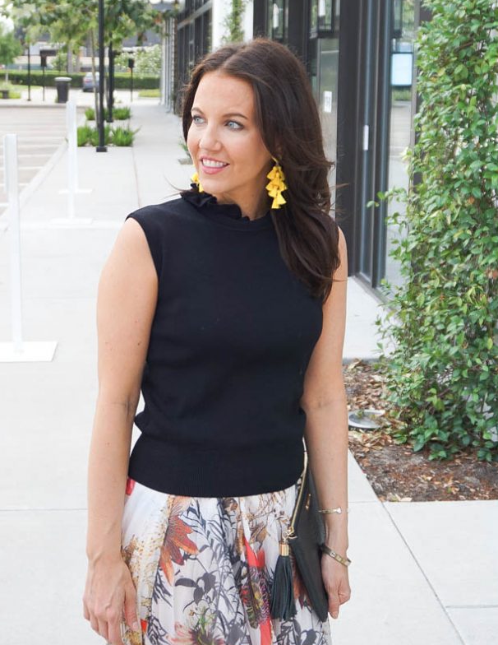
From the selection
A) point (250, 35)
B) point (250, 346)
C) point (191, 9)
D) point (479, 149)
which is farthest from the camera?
point (191, 9)

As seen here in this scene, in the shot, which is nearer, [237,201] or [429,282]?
[237,201]

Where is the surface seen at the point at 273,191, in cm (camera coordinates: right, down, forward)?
(5, -25, 219)

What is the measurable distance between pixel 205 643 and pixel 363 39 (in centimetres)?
791

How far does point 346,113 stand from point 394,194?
13.0 feet

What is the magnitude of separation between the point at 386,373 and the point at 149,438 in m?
4.15

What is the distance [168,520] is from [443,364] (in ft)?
10.9

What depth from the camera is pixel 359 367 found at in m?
7.02

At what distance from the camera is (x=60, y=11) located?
26597 mm

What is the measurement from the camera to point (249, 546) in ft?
7.12

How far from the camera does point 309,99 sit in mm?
2209

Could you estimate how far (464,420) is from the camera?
18.1 feet

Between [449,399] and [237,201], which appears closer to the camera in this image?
[237,201]

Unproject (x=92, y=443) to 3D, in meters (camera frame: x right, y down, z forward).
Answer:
(-0.29, 0.23, 2.18)

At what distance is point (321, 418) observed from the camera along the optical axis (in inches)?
94.0

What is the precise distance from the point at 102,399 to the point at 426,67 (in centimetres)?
347

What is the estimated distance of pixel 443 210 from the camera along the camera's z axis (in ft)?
16.9

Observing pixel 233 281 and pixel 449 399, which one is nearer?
pixel 233 281

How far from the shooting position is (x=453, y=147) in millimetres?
5176

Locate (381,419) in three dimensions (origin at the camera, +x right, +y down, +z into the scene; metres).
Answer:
(0.68, 0.49, 5.95)

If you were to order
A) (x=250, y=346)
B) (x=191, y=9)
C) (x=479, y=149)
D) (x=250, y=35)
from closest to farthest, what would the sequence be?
(x=250, y=346), (x=479, y=149), (x=250, y=35), (x=191, y=9)

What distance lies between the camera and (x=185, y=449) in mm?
2138

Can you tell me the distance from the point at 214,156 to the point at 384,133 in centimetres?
695
